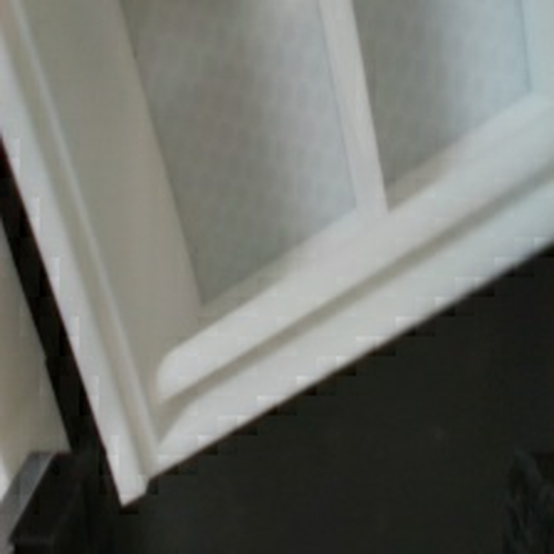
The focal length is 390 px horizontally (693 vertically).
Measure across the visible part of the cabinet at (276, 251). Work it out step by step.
Physical size ≈ 10.9 cm
Edge pixels: (43, 251), (535, 251)
Apparent size = 535 − 43 = 492 px
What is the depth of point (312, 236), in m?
0.14
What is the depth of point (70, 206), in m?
0.09
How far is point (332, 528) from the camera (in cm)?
16.7
